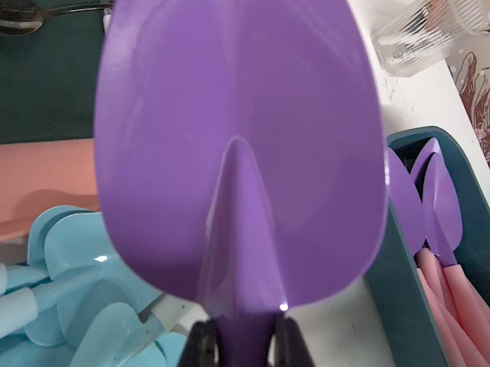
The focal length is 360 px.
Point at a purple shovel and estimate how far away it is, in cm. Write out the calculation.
Location: (227, 67)
Endpoints: (94, 118), (378, 104)
Size in pixels = √((378 − 94)² + (118 − 104)²) = 284 px
Real size ≈ 6.3 cm
Depth = focal length × real size / size in pixels = 360 × 6.3 / 284 = 8.0 cm
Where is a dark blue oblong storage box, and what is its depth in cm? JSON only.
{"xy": [403, 308], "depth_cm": 30.9}
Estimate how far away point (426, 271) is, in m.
0.37
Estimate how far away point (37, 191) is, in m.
0.23
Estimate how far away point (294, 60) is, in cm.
7.8
